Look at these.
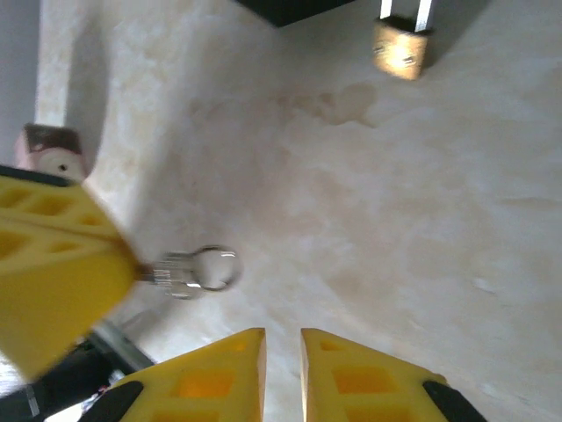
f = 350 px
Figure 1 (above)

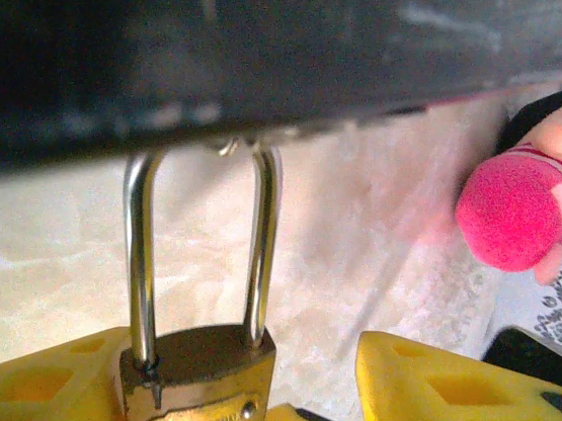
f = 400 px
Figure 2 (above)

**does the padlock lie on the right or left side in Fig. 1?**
Right

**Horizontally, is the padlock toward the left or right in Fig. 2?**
Left

